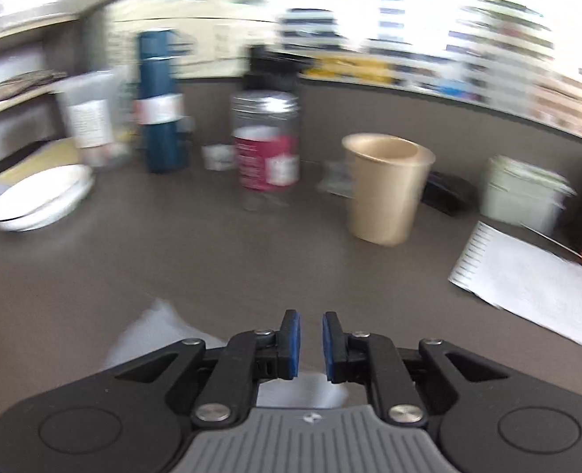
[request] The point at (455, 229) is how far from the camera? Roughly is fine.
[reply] 35 cm
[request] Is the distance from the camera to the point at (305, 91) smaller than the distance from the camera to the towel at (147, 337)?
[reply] no
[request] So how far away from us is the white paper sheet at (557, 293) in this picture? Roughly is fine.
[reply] 25 cm
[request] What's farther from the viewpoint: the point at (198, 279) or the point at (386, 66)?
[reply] the point at (386, 66)
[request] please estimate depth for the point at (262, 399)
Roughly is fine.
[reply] 19 cm
